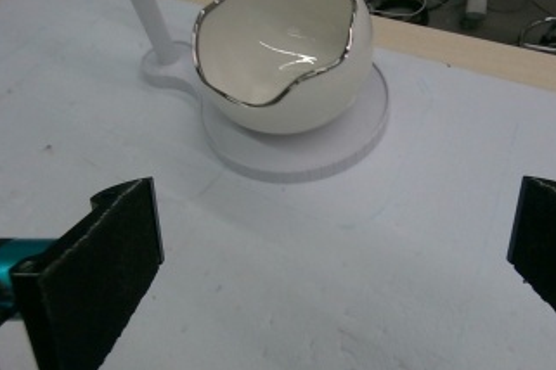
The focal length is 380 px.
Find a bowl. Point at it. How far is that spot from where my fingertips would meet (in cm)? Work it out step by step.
Where the fingertips would meet: pixel (323, 206), depth ≈ 11.2 cm
Bowl: pixel (283, 45), depth ≈ 32.5 cm
Ahead = object depth - fingertip depth = 32.5 - 11.2 = 21.3 cm
Right of the fingertips ≈ -1.8 cm
Down from the fingertips ≈ -12.4 cm
Distance = √(ahead² + right² + down²) = √(21.3² + (-1.8)² + (-12.4)²) = 24.7 cm
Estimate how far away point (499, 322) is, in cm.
22.5
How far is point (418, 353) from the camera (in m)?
0.219
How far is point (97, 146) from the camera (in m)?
0.340
